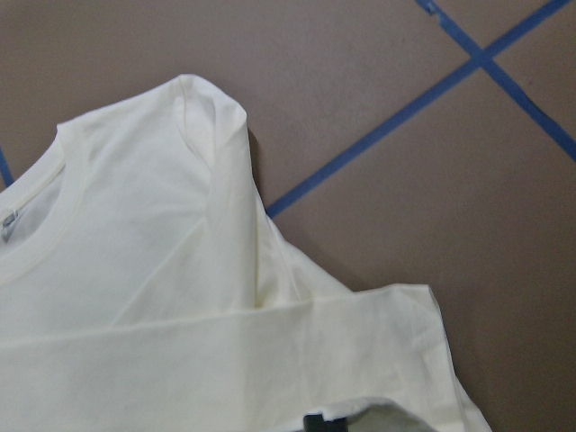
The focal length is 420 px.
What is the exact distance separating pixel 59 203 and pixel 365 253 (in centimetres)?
28.0

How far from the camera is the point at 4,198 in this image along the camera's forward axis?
15.68 inches

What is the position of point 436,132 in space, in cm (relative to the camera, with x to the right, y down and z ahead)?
(11.1, -6.2, 31.3)

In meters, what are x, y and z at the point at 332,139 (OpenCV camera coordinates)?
(0.035, -0.060, 0.332)

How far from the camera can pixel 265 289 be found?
30.5cm

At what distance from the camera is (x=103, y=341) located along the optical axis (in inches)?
13.15

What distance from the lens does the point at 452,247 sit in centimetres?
29.0

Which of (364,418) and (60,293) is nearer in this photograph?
(364,418)

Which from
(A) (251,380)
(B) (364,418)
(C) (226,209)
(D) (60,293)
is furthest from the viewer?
(D) (60,293)

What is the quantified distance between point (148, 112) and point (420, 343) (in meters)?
0.300

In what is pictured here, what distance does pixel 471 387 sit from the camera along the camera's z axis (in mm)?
267

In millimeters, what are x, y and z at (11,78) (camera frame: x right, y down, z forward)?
(-292, -143, 436)

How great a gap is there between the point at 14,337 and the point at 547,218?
1.414ft

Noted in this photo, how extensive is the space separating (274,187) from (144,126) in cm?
14.1

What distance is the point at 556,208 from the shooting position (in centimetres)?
28.1

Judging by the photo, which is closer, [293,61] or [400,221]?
[400,221]

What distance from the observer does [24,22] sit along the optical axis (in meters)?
0.452

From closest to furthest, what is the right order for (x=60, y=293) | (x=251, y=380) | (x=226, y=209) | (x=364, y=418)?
(x=364, y=418) < (x=251, y=380) < (x=226, y=209) < (x=60, y=293)

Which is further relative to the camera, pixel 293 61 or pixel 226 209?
pixel 293 61

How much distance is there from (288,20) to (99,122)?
198 mm

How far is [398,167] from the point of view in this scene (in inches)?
12.33

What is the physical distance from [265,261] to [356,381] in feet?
0.340

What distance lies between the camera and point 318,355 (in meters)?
0.287
